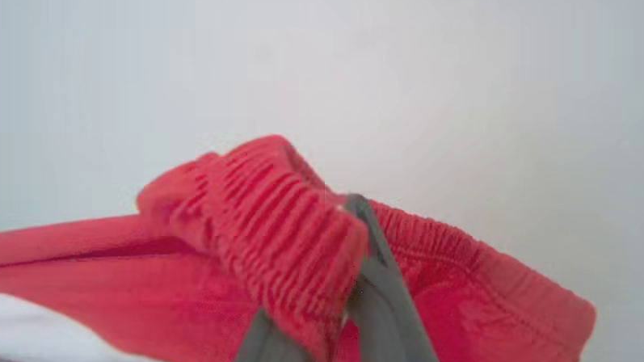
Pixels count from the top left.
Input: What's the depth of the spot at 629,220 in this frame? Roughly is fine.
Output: 30 centimetres
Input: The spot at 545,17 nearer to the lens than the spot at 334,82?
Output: Yep
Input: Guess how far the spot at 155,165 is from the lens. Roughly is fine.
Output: 49 centimetres
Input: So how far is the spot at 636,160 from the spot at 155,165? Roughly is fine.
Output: 49 centimetres
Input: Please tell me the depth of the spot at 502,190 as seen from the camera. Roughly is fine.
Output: 33 centimetres
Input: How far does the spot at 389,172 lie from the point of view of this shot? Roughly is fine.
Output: 37 centimetres
